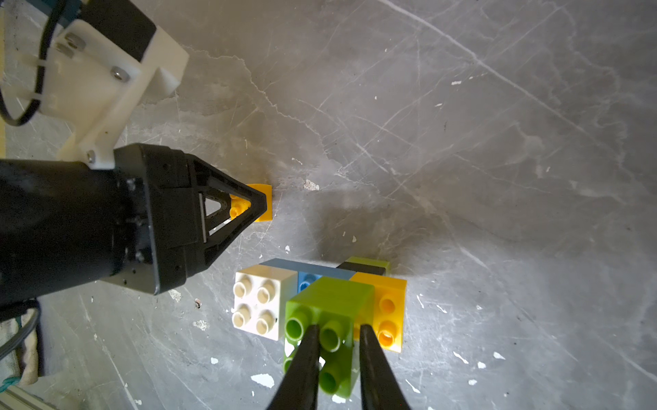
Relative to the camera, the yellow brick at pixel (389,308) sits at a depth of 4.4 inches.
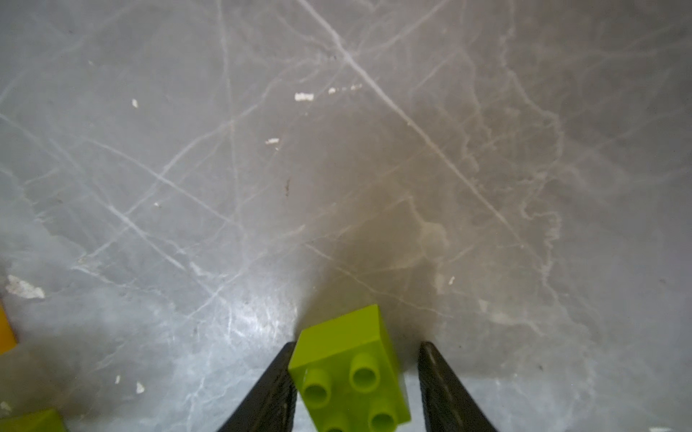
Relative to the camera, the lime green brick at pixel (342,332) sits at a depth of 3.3 inches.
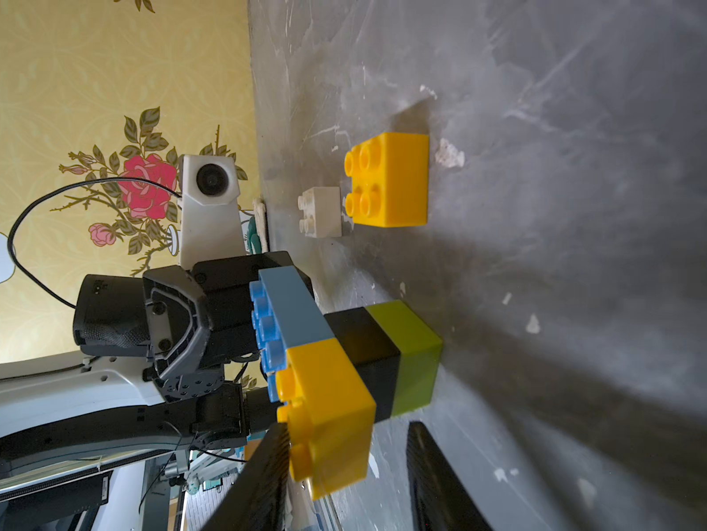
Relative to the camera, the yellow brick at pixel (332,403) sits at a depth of 3.3 inches.
